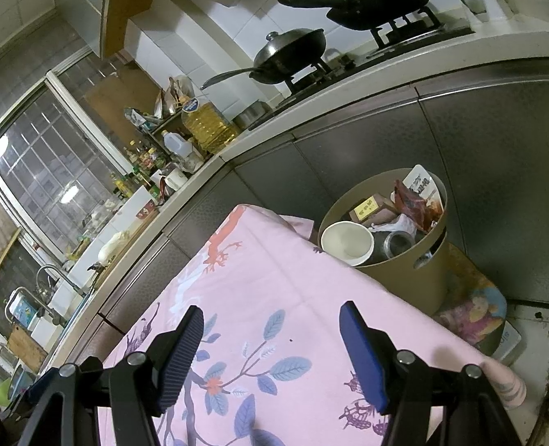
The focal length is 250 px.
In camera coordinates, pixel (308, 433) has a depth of 15.6 cm.
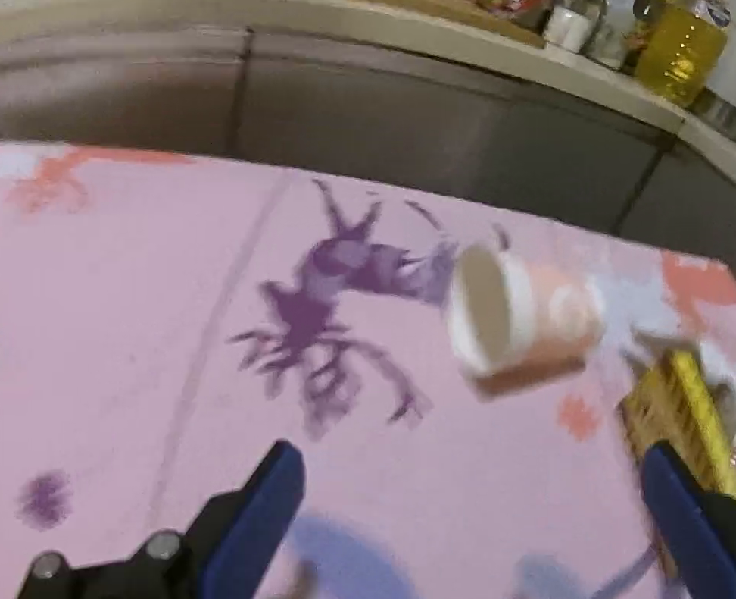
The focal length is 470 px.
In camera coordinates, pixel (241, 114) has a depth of 50.8 cm.
